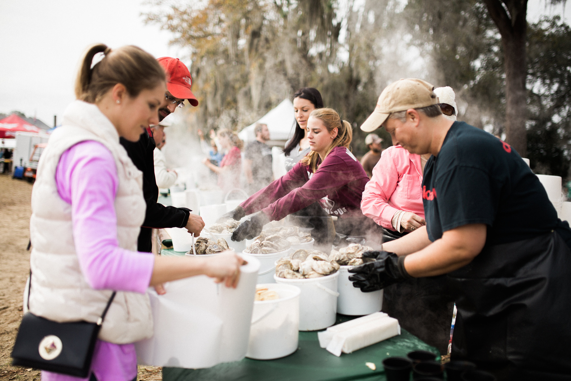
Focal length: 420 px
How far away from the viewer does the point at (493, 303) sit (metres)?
Maybe 1.47 metres.
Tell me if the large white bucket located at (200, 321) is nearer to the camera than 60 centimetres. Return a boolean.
false
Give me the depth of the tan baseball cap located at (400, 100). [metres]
Maybe 1.50 metres.
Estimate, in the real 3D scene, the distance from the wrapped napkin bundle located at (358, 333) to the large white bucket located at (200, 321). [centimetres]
~57 centimetres
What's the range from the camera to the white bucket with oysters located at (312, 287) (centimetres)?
Roughly 160 centimetres.
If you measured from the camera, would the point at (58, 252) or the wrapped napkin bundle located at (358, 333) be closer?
The point at (58, 252).
